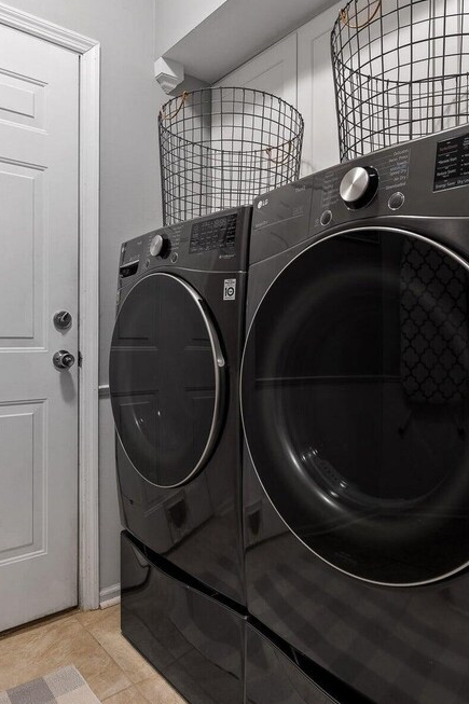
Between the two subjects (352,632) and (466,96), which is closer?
(352,632)

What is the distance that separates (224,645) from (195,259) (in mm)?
924

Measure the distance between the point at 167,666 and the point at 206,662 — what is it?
0.75ft

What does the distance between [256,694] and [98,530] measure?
0.94m

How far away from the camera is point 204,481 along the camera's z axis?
1.26m

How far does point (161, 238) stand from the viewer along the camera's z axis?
1.45 metres

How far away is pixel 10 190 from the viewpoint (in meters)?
1.71

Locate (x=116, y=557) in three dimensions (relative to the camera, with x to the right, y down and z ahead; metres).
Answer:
(-0.43, 0.75, 1.94)

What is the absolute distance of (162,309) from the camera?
1398 mm

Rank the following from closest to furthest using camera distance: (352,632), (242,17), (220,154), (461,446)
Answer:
(461,446) → (352,632) → (242,17) → (220,154)

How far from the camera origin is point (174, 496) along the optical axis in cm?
137

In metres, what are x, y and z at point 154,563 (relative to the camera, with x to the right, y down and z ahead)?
(-0.23, 0.60, 1.51)

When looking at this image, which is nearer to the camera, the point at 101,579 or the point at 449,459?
the point at 449,459

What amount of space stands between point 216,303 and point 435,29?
2.97ft

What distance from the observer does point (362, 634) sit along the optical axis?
871 millimetres

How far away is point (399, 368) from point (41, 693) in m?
1.36

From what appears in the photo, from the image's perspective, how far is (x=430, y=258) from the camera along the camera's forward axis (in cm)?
73

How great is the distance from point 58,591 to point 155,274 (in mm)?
1180

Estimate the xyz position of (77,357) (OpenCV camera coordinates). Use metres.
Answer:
(-0.55, 0.02, 1.85)

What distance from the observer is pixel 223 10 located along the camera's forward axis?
165 cm

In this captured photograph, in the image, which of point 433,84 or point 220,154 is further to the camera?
point 220,154

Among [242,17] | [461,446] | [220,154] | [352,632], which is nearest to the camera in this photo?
[461,446]

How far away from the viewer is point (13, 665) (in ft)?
5.19
